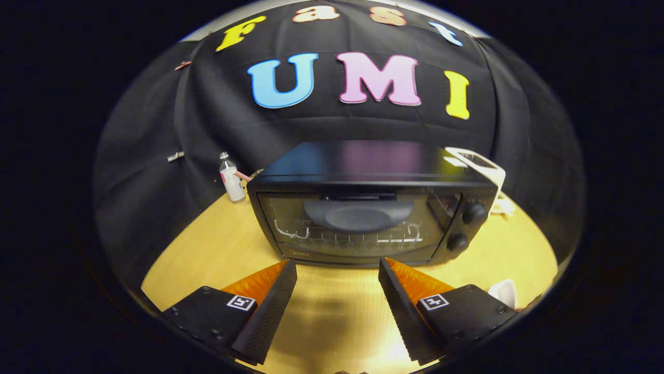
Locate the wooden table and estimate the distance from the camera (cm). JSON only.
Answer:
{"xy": [337, 311], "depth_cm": 18.6}

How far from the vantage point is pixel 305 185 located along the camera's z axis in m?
0.168

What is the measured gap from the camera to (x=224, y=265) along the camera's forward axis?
10.06 inches

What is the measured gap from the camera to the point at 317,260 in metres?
0.249

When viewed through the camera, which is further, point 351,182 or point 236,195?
point 236,195

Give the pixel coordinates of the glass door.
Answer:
(353, 223)

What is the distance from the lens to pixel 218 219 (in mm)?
391

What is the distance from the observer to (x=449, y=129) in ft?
2.042

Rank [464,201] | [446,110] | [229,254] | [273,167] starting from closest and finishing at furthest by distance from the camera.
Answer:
1. [464,201]
2. [273,167]
3. [229,254]
4. [446,110]

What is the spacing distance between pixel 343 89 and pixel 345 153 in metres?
0.530

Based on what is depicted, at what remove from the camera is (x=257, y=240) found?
326 mm

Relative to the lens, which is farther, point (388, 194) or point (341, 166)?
point (341, 166)

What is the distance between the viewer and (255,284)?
0.303 ft

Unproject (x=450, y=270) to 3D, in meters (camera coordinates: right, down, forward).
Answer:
(0.203, 0.157, 0.225)

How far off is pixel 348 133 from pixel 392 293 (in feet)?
2.232

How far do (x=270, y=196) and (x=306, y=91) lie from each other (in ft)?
2.085

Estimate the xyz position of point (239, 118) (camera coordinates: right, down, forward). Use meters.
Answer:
(-0.442, -0.394, 0.607)

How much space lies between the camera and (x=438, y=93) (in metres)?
0.542

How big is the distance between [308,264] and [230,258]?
0.564 feet
